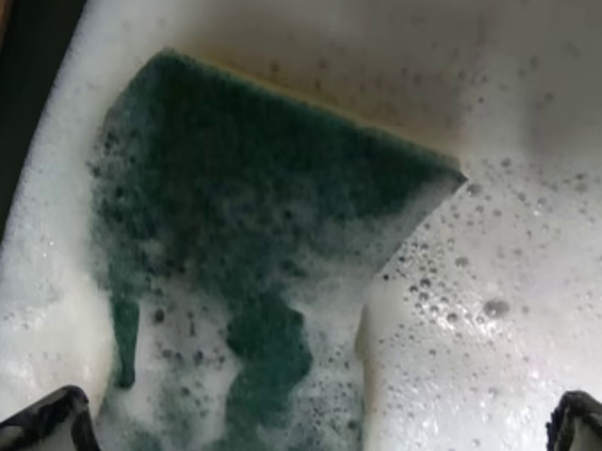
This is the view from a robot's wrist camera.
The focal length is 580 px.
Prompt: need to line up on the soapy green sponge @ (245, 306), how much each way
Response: In the wrist camera view, aligning the jaws with the soapy green sponge @ (245, 306) takes a move of 0.015 m left and 0.003 m up.

